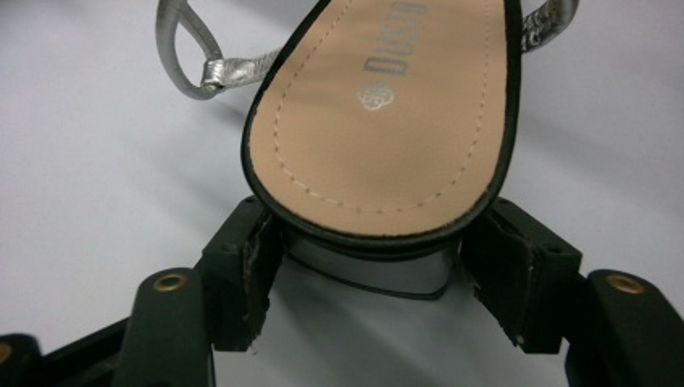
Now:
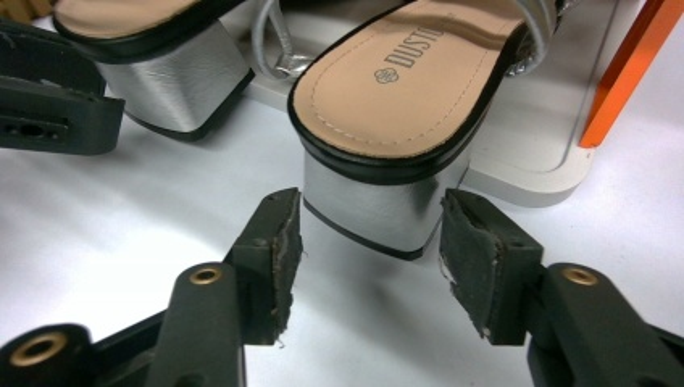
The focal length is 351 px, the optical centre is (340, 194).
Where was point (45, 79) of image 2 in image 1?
out of view
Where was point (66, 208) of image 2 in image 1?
out of view
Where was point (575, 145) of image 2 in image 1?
out of view
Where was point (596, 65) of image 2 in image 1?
out of view
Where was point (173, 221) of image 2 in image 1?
out of view
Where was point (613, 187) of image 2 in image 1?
out of view
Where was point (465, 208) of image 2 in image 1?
on the gripper
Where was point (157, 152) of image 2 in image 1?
out of view
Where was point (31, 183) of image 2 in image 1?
out of view
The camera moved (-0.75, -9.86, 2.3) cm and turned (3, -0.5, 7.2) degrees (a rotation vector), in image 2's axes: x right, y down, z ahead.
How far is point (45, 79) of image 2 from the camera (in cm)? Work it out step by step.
In image 1: out of view, so can't triangulate
Depth by eye ≈ 15.1 cm
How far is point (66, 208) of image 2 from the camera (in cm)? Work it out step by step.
In image 1: out of view, so can't triangulate
Depth by eye ≈ 16.4 cm
